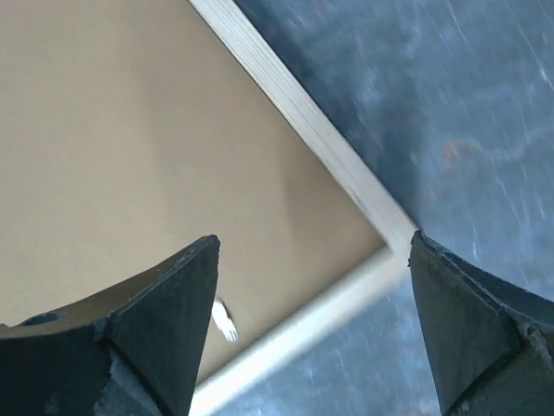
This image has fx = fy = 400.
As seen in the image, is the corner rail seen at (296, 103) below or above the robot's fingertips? above
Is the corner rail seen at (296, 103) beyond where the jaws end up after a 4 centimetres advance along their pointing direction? yes
